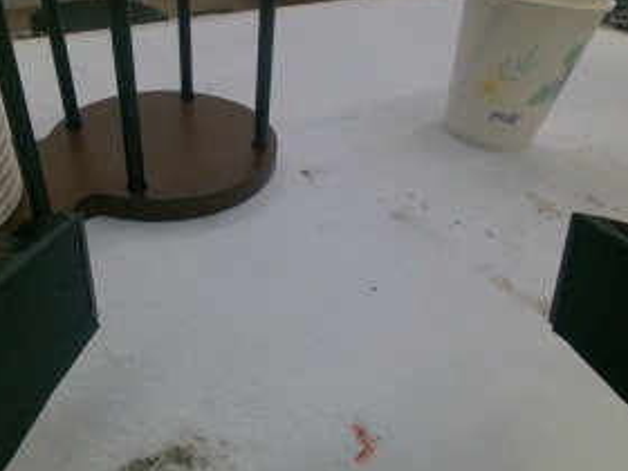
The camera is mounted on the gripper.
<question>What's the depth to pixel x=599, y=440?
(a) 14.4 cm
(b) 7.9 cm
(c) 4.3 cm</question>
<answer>a</answer>
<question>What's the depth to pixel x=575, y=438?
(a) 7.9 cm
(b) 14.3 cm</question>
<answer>b</answer>
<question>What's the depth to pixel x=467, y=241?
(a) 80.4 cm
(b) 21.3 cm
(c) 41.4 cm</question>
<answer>b</answer>
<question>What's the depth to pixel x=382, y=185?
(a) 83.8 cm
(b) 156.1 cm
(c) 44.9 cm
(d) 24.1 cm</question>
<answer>d</answer>
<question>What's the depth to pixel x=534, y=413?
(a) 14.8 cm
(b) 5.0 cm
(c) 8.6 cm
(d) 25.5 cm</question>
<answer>a</answer>
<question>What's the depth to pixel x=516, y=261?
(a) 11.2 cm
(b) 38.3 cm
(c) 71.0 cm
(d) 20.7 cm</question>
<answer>d</answer>
